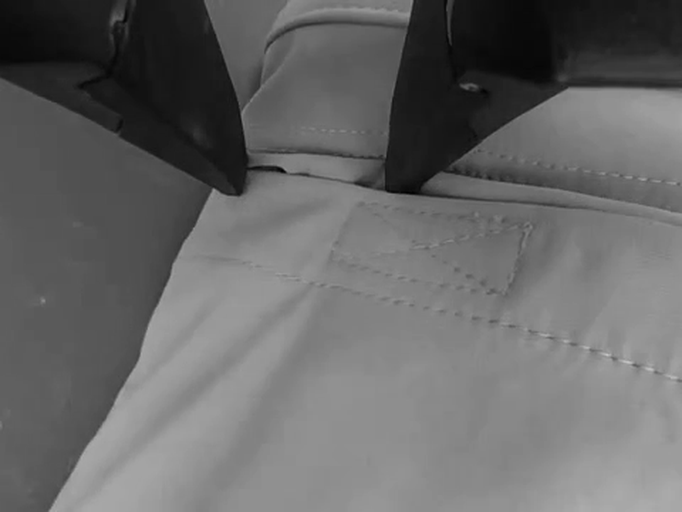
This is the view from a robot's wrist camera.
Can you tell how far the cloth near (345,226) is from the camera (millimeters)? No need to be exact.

103

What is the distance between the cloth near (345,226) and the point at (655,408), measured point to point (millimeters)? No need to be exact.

71

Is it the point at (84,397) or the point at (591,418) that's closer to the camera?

point at (591,418)

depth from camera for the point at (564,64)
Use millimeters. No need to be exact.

34

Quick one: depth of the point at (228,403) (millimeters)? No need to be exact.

98

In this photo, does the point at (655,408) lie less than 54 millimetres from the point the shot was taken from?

no

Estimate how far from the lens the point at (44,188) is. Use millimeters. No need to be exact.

107

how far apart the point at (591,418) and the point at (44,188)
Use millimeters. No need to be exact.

125

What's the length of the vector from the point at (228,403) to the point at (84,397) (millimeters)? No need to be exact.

35

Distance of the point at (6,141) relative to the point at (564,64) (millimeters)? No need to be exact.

116

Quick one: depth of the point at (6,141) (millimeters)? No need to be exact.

105

